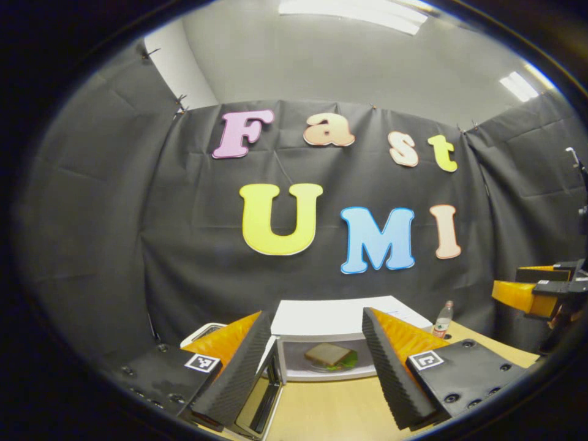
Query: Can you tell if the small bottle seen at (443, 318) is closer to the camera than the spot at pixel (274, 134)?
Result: yes
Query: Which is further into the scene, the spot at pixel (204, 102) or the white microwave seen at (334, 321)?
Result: spot at pixel (204, 102)
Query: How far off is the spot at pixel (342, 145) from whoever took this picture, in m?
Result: 0.885
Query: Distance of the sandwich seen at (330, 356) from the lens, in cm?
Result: 50.0
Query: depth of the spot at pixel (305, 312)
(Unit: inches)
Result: 21.6
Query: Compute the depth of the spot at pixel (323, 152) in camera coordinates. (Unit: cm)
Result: 88.3
